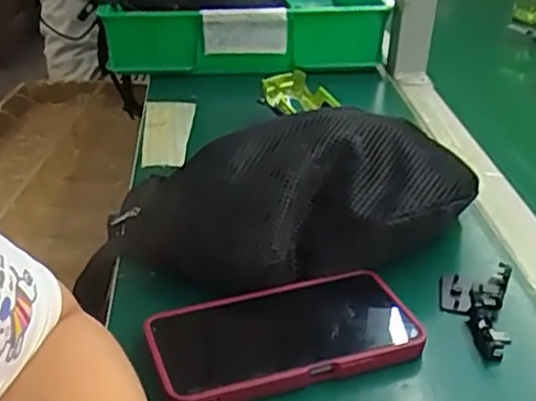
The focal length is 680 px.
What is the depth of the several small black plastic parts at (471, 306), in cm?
46.2
